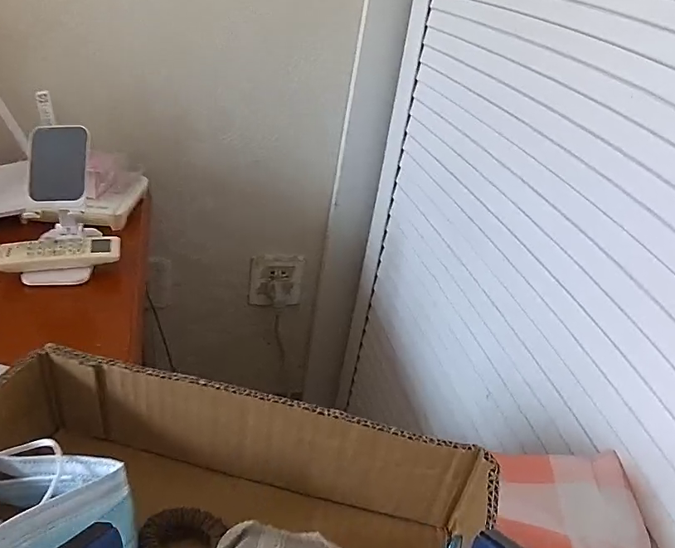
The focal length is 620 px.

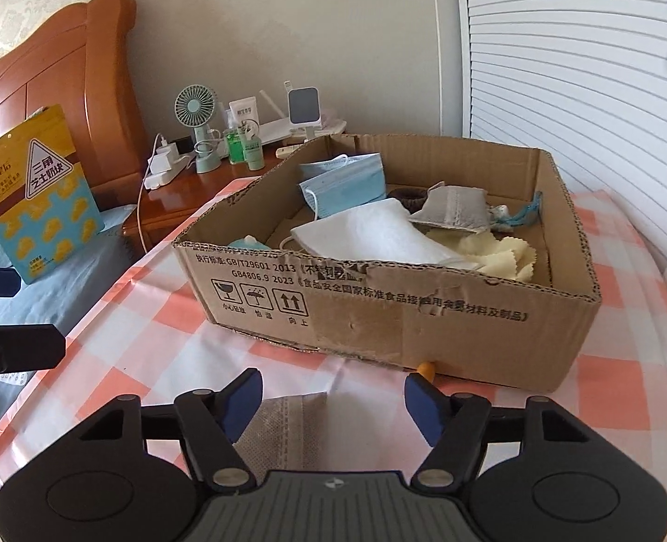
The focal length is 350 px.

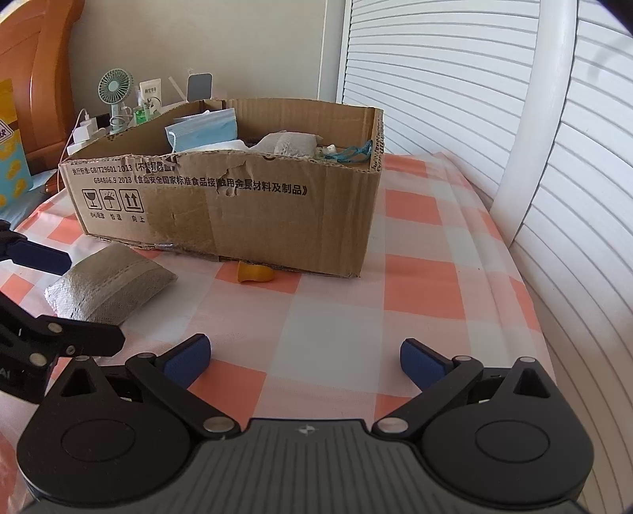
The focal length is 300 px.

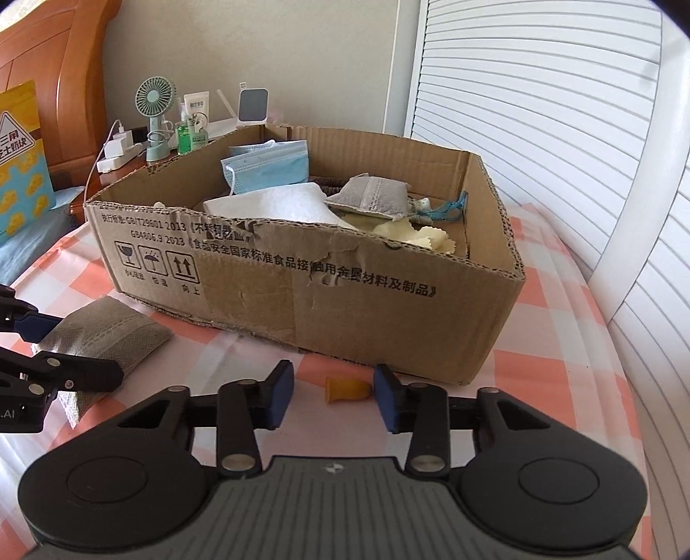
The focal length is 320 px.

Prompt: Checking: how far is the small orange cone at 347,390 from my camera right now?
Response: About 0.157 meters

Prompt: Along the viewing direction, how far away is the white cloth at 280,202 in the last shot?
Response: About 0.234 meters

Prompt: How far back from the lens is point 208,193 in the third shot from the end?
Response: About 0.635 meters

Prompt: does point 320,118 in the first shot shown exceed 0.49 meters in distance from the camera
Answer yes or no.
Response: Yes

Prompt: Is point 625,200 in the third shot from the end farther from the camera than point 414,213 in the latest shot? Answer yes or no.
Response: Yes

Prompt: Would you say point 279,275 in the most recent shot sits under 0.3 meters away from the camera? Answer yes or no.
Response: Yes

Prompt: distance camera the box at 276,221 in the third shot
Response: About 0.168 meters

